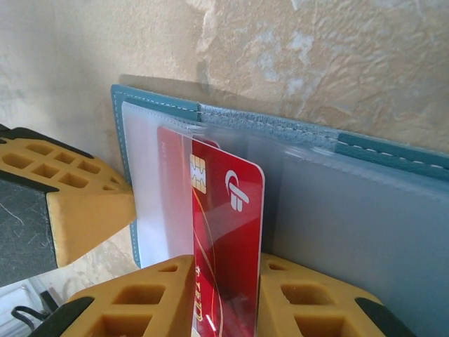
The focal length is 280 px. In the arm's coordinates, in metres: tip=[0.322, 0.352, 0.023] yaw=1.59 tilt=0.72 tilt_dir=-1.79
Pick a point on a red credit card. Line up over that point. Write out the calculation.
Red credit card: pixel (228, 182)
Spot straight below the gripper: (224, 266)
Error right in the image ≈ 0.007 m
Error up in the image ≈ 0.034 m
Image right, in the arm's axes = (cos(yaw), sin(yaw)) = (cos(1.59), sin(1.59)) = (-0.019, 1.000)
Image up, in the arm's axes = (-sin(yaw), cos(yaw)) = (-1.000, -0.019)
Move = error right × image right + error up × image up = 0.007 × (-0.019, 1.000) + 0.034 × (-1.000, -0.019) = (-0.034, 0.006) m
New position = tip + move = (0.322, 0.352) + (-0.034, 0.006) = (0.288, 0.358) m
Length of the move = √((-0.034)² + 0.006²) = 0.035 m
Lined up already (within 0.02 m)? 0.035 ≥ 0.02, so no
